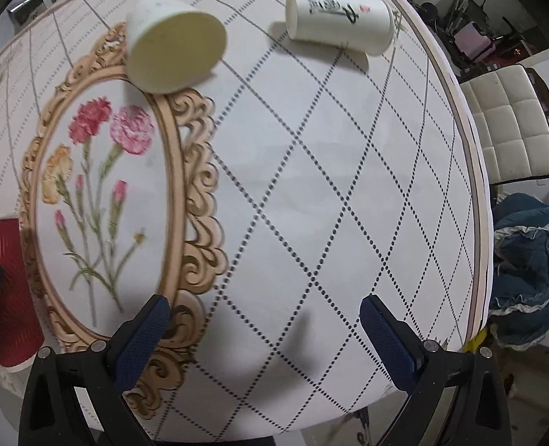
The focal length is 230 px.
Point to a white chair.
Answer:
(506, 127)

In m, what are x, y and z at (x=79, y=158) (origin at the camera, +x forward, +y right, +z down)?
(0.131, -0.160, -0.056)

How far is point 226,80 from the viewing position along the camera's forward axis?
0.514 ft

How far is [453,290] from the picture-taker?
0.201 metres

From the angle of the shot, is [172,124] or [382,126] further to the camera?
[382,126]

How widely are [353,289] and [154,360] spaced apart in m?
0.173

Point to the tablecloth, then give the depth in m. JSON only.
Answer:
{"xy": [322, 186], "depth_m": 0.169}

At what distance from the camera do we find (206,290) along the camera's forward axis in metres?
0.150

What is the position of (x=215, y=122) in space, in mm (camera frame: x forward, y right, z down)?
(155, -43, -75)

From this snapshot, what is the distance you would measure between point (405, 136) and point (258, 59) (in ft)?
0.513

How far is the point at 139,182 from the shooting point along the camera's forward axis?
143 millimetres

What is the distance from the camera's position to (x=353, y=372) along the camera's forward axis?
172 millimetres

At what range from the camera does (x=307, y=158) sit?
0.548ft

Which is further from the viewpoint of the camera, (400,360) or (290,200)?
(290,200)

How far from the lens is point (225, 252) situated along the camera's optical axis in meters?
0.154

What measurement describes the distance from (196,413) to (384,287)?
0.205 meters

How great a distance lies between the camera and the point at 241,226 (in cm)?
15.7

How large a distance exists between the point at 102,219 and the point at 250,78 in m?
0.162

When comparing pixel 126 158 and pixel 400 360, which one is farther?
pixel 126 158
